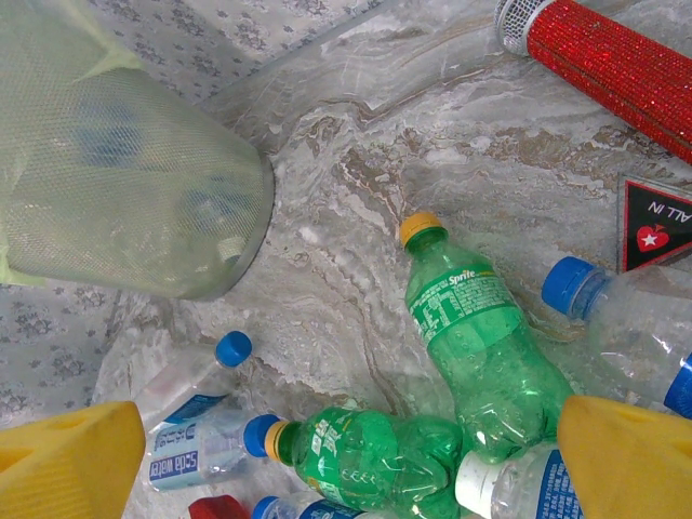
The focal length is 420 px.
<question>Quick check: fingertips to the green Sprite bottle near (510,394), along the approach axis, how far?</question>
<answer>9.0 cm more.</answer>
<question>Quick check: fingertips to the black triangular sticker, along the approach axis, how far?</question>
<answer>14.8 cm more.</answer>
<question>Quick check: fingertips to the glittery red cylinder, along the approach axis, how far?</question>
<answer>18.6 cm more.</answer>
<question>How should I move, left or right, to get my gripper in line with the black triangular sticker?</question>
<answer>Right, as far as I can tell.</answer>
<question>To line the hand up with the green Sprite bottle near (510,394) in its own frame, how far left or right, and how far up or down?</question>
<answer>The in-plane displacement from the gripper axis to the green Sprite bottle near (510,394) amounts to 8.0 cm to the right and 7.6 cm down.</answer>
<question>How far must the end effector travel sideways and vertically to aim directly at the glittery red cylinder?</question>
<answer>The offset is 15.5 cm to the right and 6.8 cm up.</answer>
